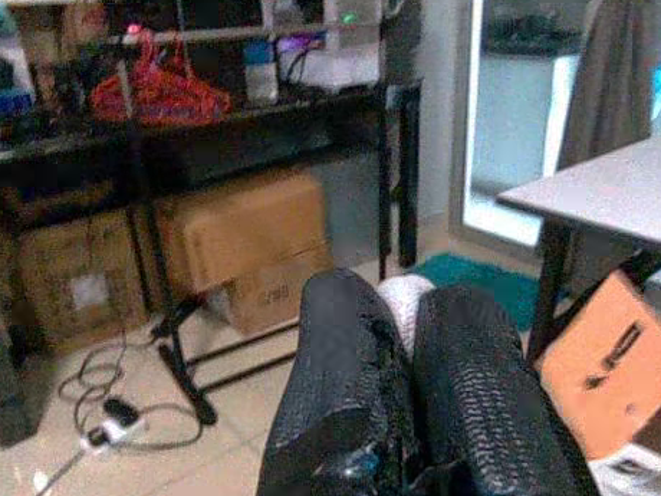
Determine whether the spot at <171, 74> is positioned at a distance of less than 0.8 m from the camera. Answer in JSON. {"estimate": false}
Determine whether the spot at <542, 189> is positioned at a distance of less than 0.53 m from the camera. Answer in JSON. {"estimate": false}
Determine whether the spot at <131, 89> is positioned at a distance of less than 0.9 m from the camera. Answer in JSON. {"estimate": false}
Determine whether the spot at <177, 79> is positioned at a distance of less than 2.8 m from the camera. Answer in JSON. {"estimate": true}
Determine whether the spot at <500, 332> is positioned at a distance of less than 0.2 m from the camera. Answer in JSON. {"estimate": true}
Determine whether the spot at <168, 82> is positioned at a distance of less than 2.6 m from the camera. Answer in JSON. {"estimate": true}
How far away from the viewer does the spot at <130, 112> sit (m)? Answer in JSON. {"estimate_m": 1.26}
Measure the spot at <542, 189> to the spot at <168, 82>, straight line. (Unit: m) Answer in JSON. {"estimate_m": 0.81}
